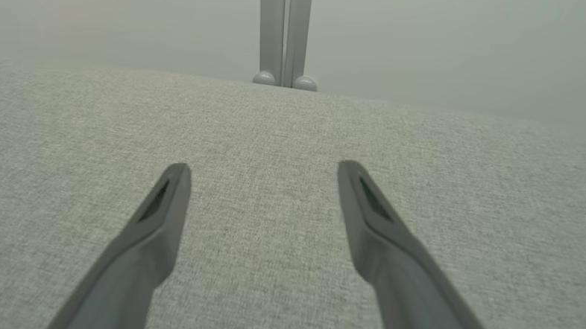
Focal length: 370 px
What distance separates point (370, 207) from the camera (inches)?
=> roughly 3.7in
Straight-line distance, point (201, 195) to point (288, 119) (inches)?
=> roughly 3.8in
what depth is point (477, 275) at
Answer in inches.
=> roughly 6.7in
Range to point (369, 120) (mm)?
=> roughly 270mm
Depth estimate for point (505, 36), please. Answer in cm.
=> roughly 51.7cm
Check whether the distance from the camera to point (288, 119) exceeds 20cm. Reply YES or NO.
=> YES
